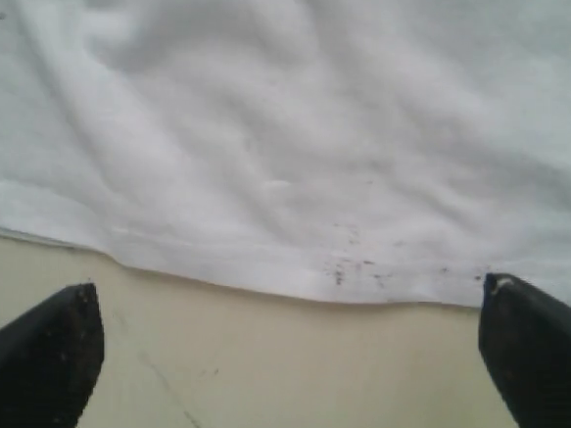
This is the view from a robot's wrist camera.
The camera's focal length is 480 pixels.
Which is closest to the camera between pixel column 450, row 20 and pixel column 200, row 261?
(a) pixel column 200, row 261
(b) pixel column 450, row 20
b
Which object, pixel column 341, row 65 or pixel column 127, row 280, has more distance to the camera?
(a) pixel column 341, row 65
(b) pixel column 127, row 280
b
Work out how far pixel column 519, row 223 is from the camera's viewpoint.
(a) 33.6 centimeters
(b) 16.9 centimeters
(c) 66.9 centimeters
b
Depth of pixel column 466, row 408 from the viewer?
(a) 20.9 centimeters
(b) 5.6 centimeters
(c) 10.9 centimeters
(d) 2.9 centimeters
a
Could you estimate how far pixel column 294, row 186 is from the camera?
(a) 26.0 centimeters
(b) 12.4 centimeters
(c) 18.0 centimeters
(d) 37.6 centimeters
c
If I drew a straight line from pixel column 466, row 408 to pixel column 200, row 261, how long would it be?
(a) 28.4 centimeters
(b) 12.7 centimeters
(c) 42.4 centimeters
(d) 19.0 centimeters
b
